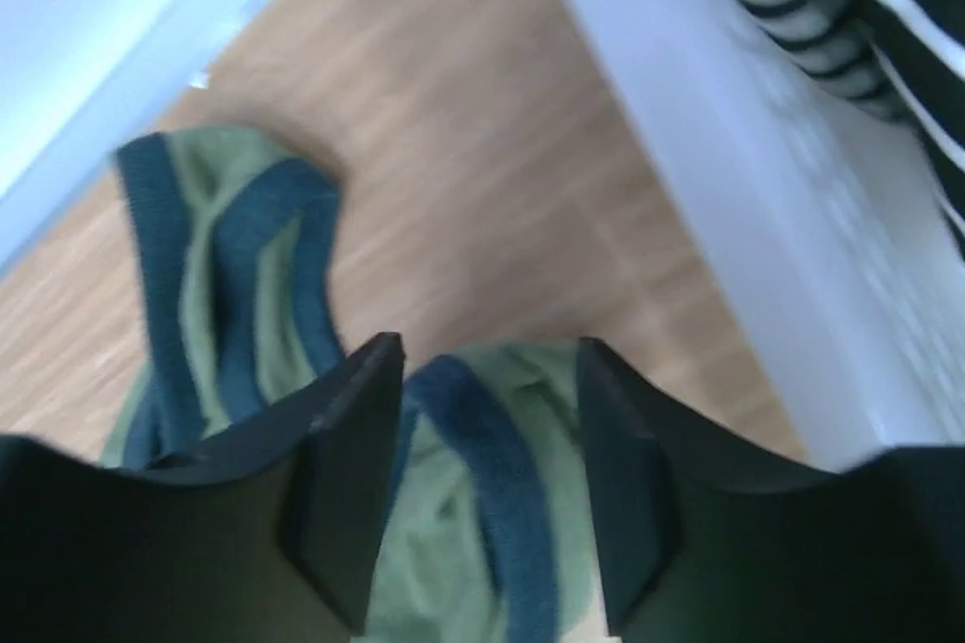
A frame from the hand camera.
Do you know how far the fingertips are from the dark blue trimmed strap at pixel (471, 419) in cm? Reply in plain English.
I'd put it at 2.7 cm.

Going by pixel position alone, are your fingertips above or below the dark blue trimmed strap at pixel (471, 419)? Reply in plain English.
In the shot, the fingertips are above the dark blue trimmed strap at pixel (471, 419).

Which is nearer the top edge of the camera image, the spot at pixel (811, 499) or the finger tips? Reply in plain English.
The finger tips are nearer the top of the camera image than the spot at pixel (811, 499).

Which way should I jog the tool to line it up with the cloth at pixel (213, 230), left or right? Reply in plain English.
Going by the photo, left.

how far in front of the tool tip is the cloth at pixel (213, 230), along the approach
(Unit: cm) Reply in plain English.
It's 6.5 cm.

